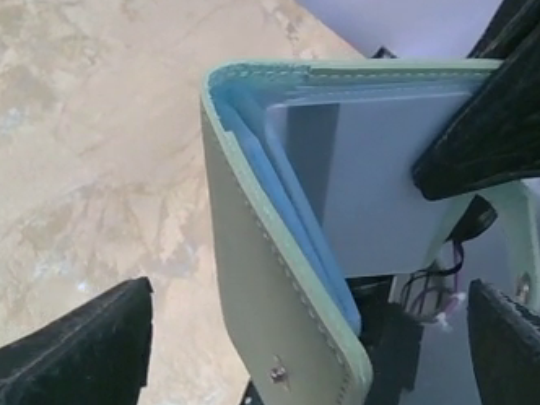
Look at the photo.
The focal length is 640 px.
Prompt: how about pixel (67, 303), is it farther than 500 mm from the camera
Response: no

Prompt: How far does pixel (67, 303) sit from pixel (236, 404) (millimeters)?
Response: 122 mm

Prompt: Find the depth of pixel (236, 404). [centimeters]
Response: 41.4 cm

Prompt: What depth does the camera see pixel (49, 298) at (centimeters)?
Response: 39.0 cm

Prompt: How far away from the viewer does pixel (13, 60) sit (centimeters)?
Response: 47.0 cm

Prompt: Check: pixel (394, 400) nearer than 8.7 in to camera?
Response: no

